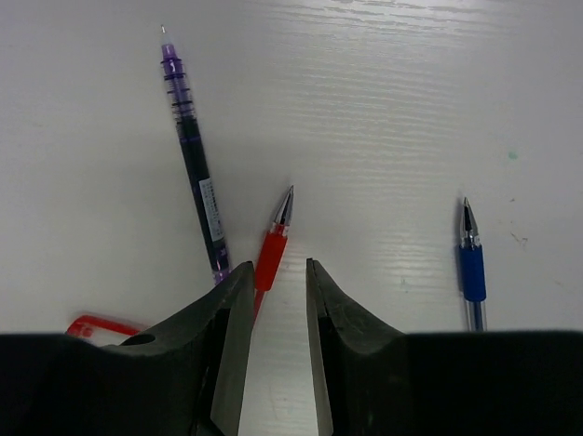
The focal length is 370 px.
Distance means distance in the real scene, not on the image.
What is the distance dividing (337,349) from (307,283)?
0.240 feet

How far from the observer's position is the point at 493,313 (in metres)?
0.194

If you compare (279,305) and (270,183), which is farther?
(279,305)

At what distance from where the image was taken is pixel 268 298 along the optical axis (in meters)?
0.192

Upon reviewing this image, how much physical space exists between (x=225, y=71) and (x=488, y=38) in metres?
0.111

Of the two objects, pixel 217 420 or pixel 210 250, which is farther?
pixel 210 250

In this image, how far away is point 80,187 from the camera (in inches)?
6.80

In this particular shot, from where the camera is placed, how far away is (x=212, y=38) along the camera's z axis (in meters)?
0.153

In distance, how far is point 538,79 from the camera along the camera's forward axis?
158 mm

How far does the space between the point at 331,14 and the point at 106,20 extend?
0.303 ft

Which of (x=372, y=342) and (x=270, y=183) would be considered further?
(x=270, y=183)

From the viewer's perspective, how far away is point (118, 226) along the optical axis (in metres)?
0.179

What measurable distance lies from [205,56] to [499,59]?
0.410 feet

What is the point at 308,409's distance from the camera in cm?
21.5

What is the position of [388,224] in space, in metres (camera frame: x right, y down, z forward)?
(0.047, 0.003, 0.179)

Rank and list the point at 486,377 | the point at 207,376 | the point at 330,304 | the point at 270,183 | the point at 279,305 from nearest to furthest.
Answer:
the point at 486,377 < the point at 207,376 < the point at 330,304 < the point at 270,183 < the point at 279,305

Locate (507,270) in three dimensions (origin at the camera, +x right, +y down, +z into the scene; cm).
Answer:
(11.1, 2.7, 18.6)

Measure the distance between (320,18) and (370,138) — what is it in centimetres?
5.4

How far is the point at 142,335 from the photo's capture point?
7.8 centimetres

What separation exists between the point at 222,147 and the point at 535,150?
0.143 meters

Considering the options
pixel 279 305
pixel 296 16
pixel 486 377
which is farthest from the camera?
pixel 279 305

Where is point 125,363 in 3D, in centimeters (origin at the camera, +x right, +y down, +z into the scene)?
(-1.9, 1.7, 4.2)

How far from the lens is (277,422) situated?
0.715 feet
